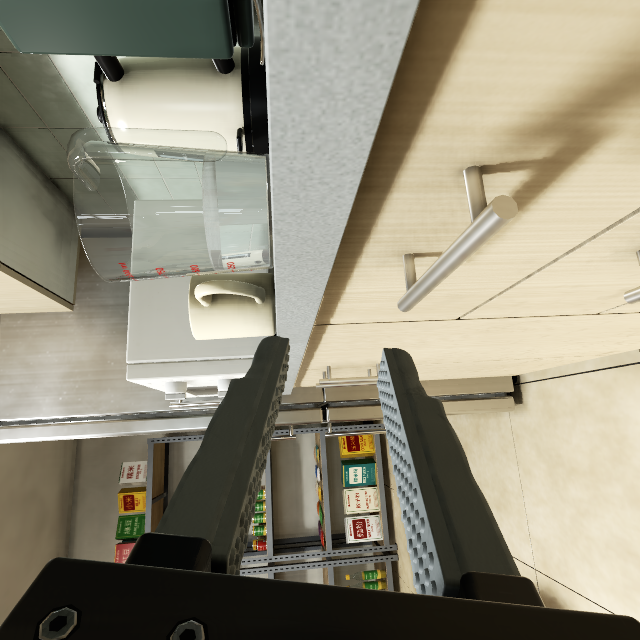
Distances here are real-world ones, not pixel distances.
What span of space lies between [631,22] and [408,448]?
141 millimetres

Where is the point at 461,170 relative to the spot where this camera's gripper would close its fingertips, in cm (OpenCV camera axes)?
(6.0, -8.6, 2.5)

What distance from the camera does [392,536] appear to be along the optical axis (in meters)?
3.175

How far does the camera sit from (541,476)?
4.338 ft

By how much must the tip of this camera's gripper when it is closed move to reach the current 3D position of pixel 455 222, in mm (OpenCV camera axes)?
(74, -74, 77)

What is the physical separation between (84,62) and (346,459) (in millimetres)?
3356

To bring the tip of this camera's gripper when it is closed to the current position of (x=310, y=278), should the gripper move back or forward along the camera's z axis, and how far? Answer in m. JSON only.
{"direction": "forward", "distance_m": 0.097}

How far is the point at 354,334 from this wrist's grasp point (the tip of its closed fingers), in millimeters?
376

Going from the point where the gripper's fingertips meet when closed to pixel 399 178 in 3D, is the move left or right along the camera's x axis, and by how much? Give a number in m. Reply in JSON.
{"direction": "right", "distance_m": 0.032}

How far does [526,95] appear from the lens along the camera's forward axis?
0.490 feet

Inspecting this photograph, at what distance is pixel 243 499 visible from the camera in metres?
0.084

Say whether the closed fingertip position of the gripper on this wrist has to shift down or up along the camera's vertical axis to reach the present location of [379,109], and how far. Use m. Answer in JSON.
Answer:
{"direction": "up", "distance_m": 0.079}

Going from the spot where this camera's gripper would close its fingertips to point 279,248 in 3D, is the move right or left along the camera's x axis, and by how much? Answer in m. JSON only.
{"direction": "left", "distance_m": 0.027}

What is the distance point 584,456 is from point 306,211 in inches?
49.87

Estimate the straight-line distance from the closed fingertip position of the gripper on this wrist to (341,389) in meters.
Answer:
1.194

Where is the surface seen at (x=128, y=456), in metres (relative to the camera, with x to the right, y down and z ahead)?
(-1.589, 1.132, 3.451)

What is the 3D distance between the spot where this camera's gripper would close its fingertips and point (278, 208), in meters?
0.069

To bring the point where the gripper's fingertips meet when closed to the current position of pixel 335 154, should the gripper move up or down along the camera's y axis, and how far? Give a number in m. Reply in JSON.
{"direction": "up", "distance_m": 0.074}

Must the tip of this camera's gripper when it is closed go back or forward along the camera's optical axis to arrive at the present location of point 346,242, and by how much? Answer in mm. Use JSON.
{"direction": "forward", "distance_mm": 95}

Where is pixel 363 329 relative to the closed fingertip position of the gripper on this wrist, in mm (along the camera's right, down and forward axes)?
(48, -5, 348)
